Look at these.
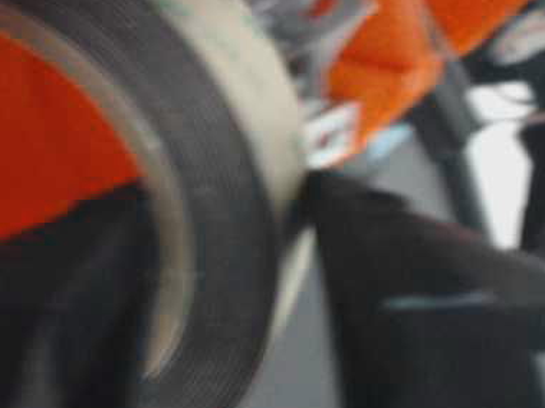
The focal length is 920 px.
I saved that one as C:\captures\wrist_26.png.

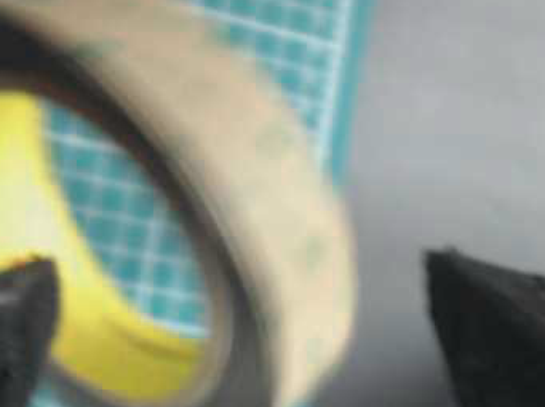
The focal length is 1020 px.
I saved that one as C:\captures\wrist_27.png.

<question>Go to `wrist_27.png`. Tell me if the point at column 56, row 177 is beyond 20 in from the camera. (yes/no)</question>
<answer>no</answer>
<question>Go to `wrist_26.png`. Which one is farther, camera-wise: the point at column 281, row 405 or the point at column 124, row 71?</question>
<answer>point at column 281, row 405</answer>
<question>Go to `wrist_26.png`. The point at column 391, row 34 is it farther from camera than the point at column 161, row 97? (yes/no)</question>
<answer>yes</answer>
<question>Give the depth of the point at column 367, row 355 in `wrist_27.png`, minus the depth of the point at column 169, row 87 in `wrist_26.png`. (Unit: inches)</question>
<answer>8.1</answer>
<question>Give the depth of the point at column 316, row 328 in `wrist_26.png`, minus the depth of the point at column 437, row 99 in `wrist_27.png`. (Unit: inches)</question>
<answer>14.5</answer>
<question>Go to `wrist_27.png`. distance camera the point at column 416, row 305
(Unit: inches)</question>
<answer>13.4</answer>
